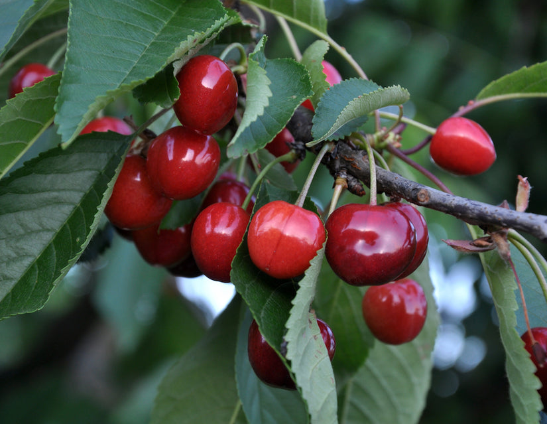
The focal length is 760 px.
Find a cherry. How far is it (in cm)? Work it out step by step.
Pixel: (369, 243)
Endpoints: (327, 240), (415, 247)
Size in pixels = sqrt((415 - 327)**2 + (247 - 240)**2) = 88 px
Actual size ~ 2.3 cm
Depth = focal length * actual size / size in pixels = 760 * 2.3 / 88 = 19.9 cm
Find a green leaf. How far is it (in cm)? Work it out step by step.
Pixel: (268, 100)
Endpoints: (240, 156), (288, 59)
Size in pixels = sqrt((288 - 240)**2 + (156 - 59)**2) = 108 px
Actual size ~ 2.9 cm
Depth = focal length * actual size / size in pixels = 760 * 2.9 / 108 = 20.4 cm
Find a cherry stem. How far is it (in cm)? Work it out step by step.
Pixel: (312, 174)
Endpoints: (297, 206), (327, 142)
Size in pixels = sqrt((327 - 297)**2 + (206 - 142)**2) = 71 px
Actual size ~ 1.9 cm
Depth = focal length * actual size / size in pixels = 760 * 1.9 / 71 = 20.3 cm
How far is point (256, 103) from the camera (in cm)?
19.4
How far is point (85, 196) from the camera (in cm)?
22.2
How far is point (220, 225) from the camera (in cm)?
21.3
